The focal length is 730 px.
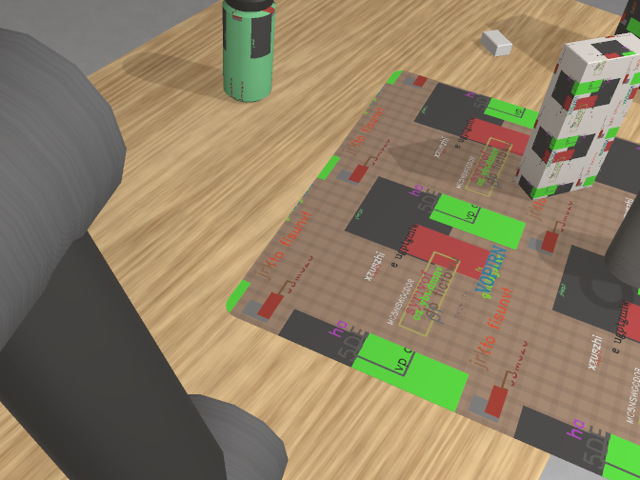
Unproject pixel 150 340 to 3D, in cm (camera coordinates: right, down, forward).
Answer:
(-6.8, 4.1, 29.1)

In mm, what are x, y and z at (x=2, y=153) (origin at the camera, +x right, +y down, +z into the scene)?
(-92, -25, 208)

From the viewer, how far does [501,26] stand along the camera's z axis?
1.131 metres

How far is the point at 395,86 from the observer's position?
0.991 m

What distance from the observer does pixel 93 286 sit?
25.3 centimetres

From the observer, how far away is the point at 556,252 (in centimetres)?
79.3

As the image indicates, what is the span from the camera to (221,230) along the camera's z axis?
77.3 cm

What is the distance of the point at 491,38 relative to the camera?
106.5 cm

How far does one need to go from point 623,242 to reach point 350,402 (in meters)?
0.335

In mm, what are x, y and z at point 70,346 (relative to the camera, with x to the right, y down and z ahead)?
(-86, 37, 248)

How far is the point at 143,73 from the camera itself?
96.3cm

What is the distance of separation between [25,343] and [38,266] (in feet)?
0.119

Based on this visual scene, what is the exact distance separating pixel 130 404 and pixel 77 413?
2.0 cm

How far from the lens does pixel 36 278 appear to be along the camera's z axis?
22.1 cm

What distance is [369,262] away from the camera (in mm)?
758

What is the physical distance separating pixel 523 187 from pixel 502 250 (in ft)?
0.358
